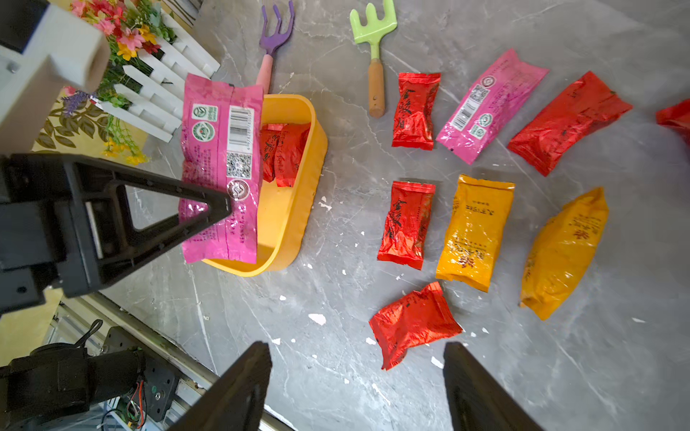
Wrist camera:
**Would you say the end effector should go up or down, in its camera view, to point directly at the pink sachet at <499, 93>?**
Up

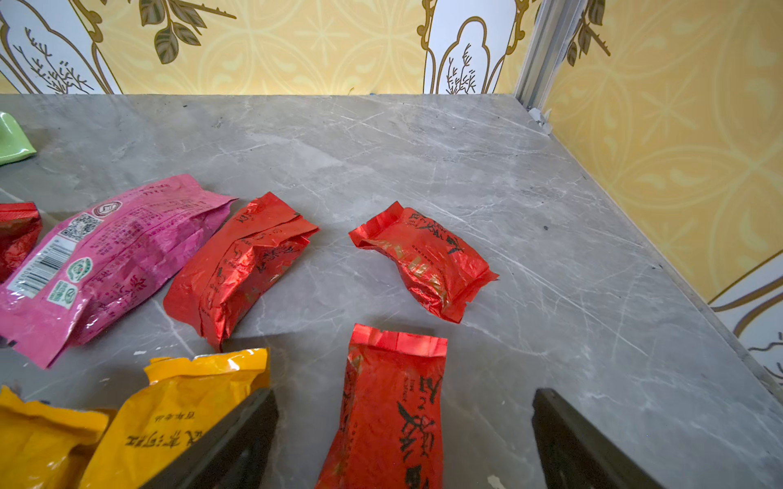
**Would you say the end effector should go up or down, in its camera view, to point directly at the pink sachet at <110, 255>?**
Up

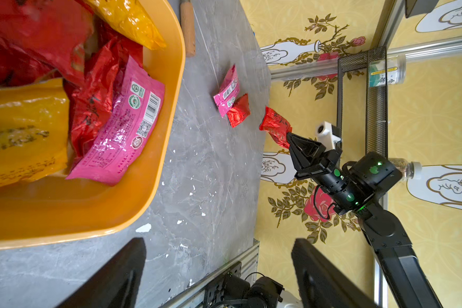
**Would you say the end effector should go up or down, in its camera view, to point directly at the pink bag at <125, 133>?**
Up

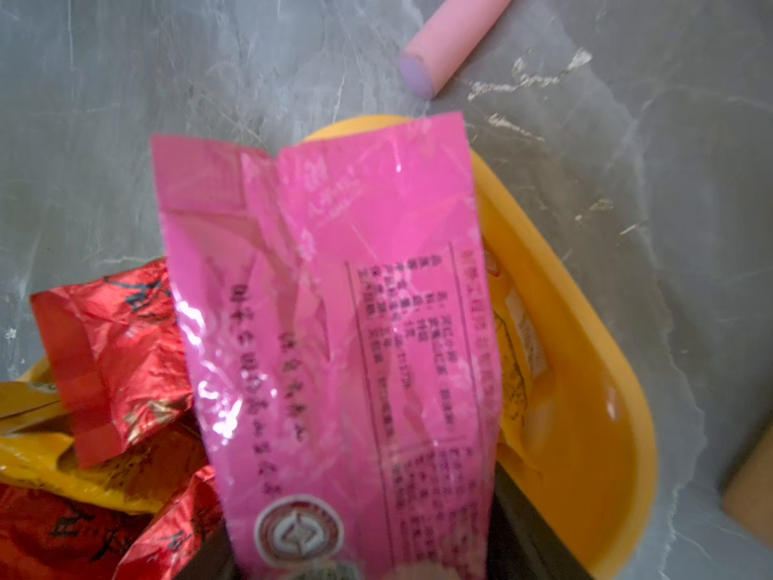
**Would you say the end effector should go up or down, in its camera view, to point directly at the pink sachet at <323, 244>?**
Up

